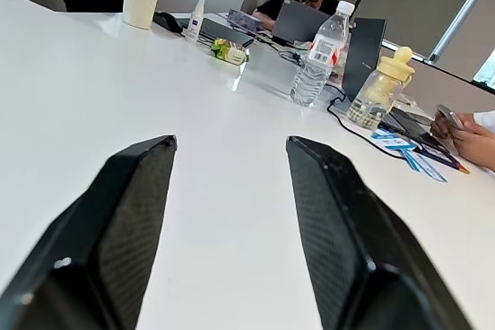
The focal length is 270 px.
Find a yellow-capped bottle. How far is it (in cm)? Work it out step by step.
Pixel: (384, 85)
Opposite edges: (369, 76), (398, 96)
Apparent size = √((398 - 369)² + (96 - 76)²) = 35 px
Physical size ≈ 7.7 cm
Distance = focal length · physical size / apparent size = 270 · 7.7 / 35 = 59.4 cm
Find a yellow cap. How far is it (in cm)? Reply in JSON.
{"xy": [395, 67], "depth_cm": 59.9}
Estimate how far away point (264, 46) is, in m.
1.076
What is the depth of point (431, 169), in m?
0.534
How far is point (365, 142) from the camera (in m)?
0.539
